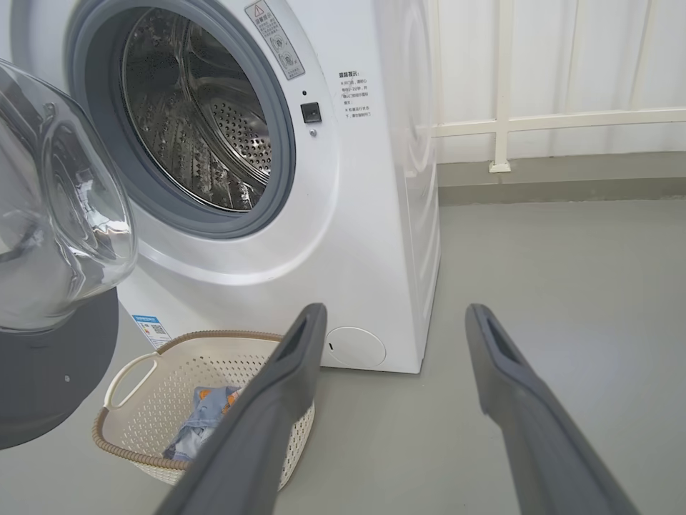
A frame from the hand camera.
What is the depth value of pixel column 106, row 88 in inches?
Answer: About 20 inches
What is the depth value of pixel column 499, row 97 in inches?
Answer: About 39 inches
What is the depth value of pixel column 341, row 317 in inches?
Answer: About 22 inches
What is the depth value of pixel column 72, row 461 in inches?
Answer: About 24 inches
What is the depth value of pixel column 453, row 390 in inches?
Answer: About 22 inches
